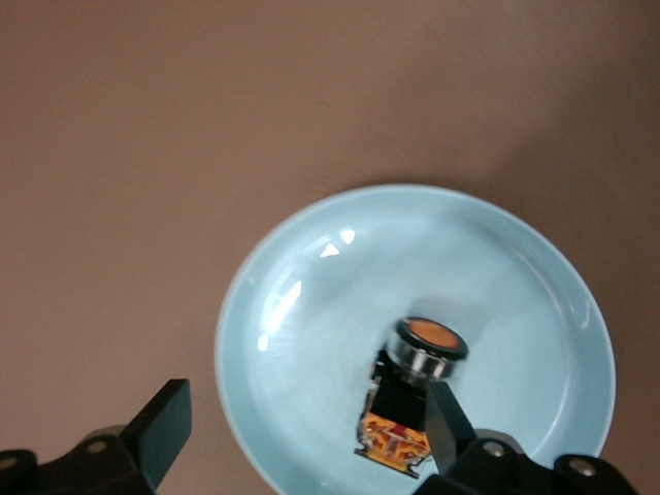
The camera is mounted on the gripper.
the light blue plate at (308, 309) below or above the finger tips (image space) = above
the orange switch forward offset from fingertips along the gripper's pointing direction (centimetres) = 1.8
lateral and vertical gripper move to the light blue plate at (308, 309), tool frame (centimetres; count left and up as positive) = (0.2, 2.9)
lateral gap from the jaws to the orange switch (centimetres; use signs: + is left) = -4.6
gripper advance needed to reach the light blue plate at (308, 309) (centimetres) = 4.2
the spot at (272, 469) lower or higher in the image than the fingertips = lower
